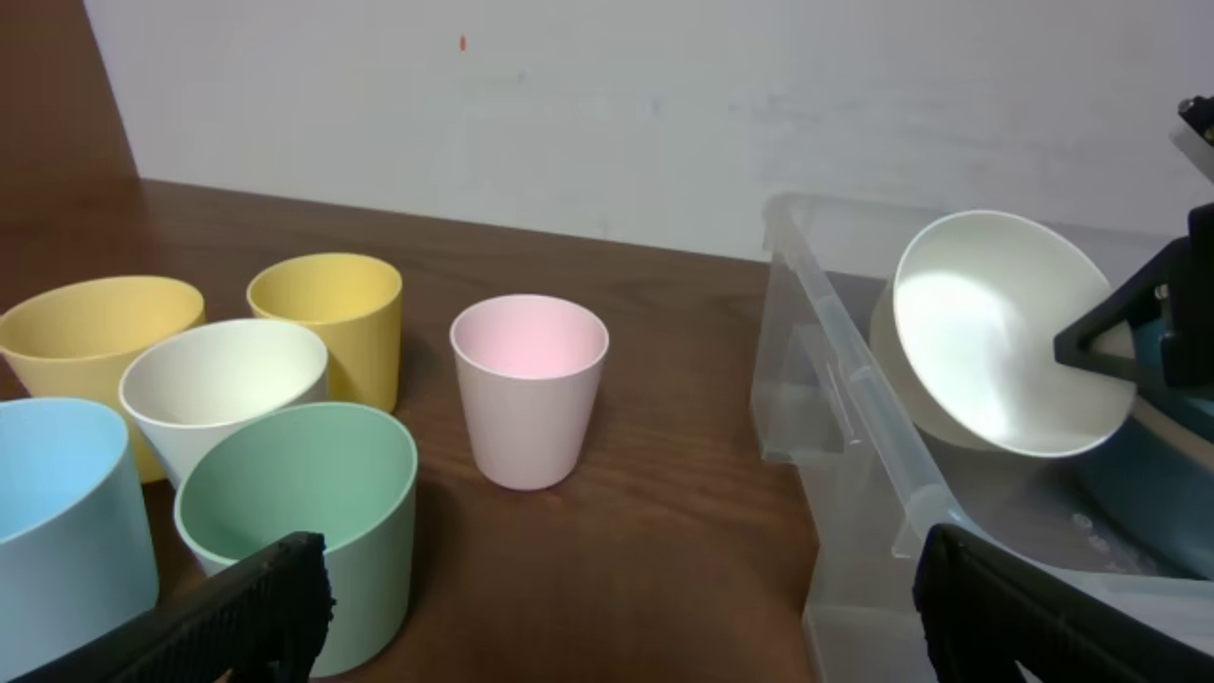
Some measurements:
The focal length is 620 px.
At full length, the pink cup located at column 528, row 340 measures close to 4.0 inches.
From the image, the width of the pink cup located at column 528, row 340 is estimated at 2.7 inches.
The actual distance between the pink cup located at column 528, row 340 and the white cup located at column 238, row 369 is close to 5.6 inches.
